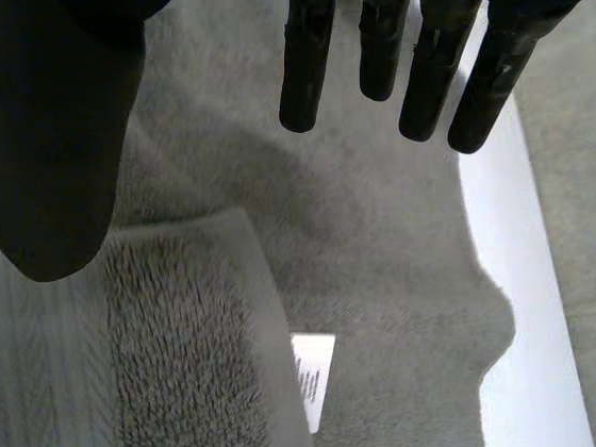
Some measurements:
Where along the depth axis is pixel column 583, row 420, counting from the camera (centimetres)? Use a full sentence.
Pixel column 583, row 420 lies at roughly 47.5 centimetres from the camera.
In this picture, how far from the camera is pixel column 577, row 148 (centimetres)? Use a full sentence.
Along the camera's viewing axis, pixel column 577, row 148 is 59.7 centimetres out.
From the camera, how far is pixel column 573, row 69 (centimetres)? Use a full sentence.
Measured from the camera, pixel column 573, row 69 is 63.9 centimetres away.
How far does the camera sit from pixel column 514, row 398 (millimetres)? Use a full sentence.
The depth of pixel column 514, row 398 is 392 millimetres.
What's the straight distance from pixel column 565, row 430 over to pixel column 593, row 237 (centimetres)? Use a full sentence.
The straight-line distance between pixel column 565, row 430 and pixel column 593, row 237 is 25.1 centimetres.
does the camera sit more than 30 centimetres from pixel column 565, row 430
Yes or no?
Yes
